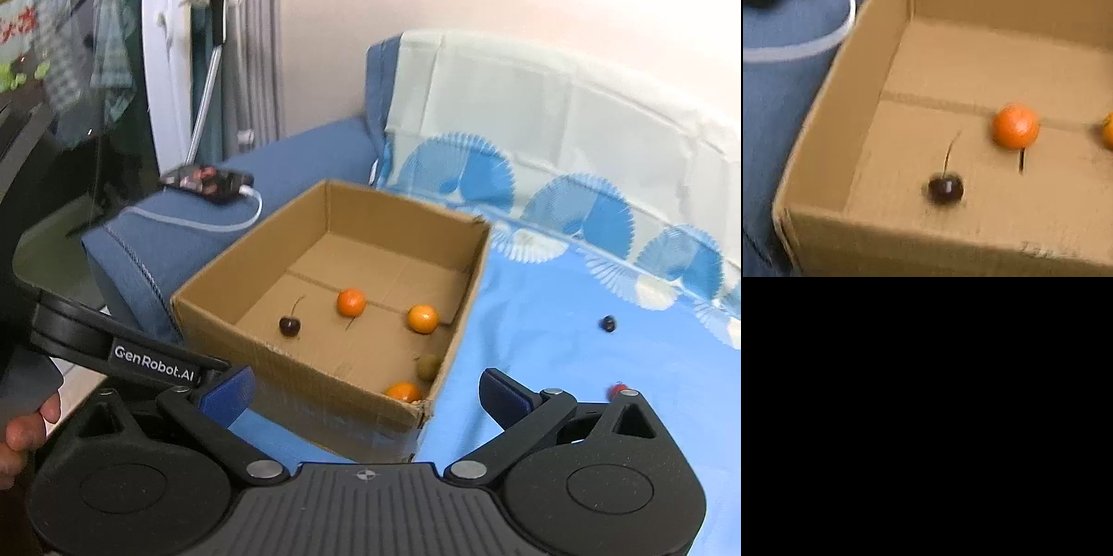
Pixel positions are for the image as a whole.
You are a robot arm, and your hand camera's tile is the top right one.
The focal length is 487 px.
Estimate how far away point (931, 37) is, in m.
0.483
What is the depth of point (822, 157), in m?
0.301
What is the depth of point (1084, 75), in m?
0.467
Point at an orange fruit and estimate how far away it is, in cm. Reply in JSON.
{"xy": [1015, 126], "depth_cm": 39.2}
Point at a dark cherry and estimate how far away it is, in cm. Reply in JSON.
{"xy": [945, 189], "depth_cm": 35.5}
